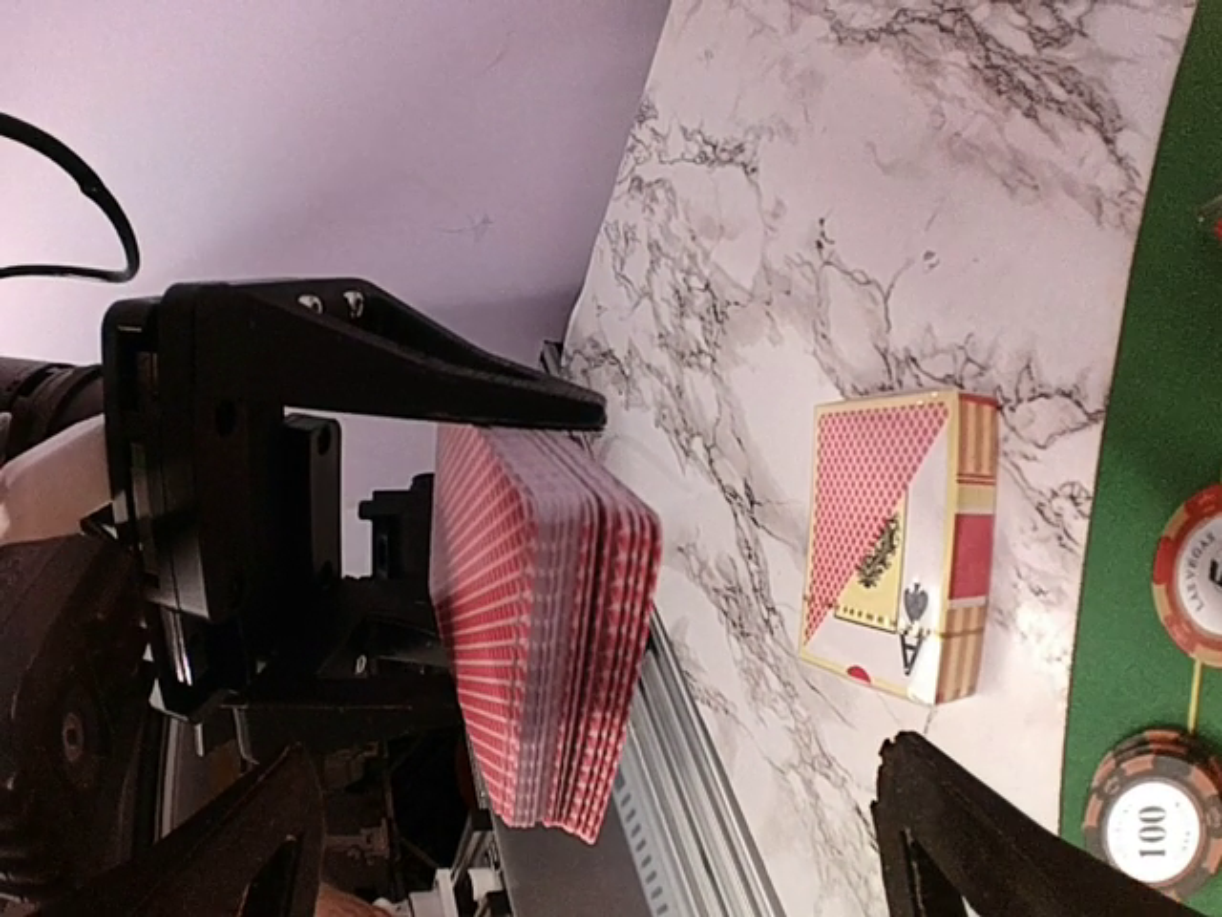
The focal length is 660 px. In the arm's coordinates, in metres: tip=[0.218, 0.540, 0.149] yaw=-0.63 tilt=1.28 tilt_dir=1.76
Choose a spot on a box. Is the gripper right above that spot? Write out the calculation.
Box: at (898, 545)
Going straight down, the gripper lands at: (602, 787)
Error right in the image ≈ -0.038 m, after correcting for the viewing angle (in raw pixels, the point is right of the landing spot)
Error up in the image ≈ 0.045 m
Image right, in the arm's axes = (cos(yaw), sin(yaw)) = (cos(-0.63), sin(-0.63)) = (0.808, -0.589)
Image up, in the arm's axes = (-sin(yaw), cos(yaw)) = (0.589, 0.808)
Move = error right × image right + error up × image up = -0.038 × (0.808, -0.589) + 0.045 × (0.589, 0.808) = (-0.004, 0.059) m
Target = tip + move = (0.218, 0.540) + (-0.004, 0.059) = (0.214, 0.599) m
Length of the move = √((-0.004)² + 0.059²) = 0.059 m
Lined up (within 0.02 m)? 0.059 ≥ 0.02, so no
